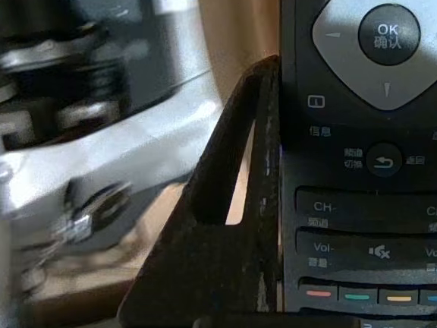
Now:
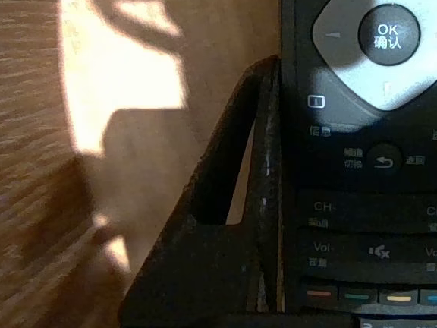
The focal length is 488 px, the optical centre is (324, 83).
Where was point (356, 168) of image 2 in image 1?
moved
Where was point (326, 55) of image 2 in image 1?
moved
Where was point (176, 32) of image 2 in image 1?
out of view
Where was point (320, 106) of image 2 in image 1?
moved
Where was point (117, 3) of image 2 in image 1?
out of view
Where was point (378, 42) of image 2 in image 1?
moved
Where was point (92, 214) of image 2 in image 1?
hidden
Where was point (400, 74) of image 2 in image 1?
moved
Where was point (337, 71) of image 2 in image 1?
moved
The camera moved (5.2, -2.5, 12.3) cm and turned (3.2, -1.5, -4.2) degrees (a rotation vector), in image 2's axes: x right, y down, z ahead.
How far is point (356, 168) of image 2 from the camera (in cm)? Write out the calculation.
Match in image 1: it moved, so can't triangulate
Depth by eye ≈ 9.1 cm
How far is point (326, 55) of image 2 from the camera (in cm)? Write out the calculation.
Match in image 1: it moved, so can't triangulate
Depth by eye ≈ 8.8 cm
